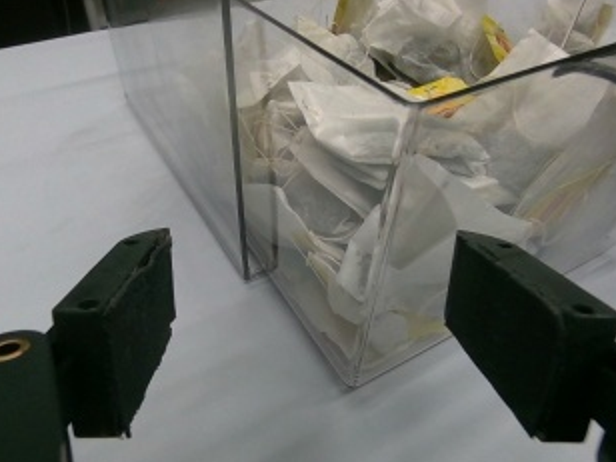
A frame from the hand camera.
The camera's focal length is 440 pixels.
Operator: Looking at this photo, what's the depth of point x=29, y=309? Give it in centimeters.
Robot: 16.2 centimeters
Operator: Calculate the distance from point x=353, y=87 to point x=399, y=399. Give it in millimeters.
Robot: 108 millimeters
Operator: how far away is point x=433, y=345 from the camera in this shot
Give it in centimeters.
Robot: 16.0 centimeters
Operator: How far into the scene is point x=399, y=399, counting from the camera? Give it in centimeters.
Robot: 14.6 centimeters
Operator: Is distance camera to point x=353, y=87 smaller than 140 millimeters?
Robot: yes
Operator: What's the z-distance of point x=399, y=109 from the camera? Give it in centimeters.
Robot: 7.3 centimeters
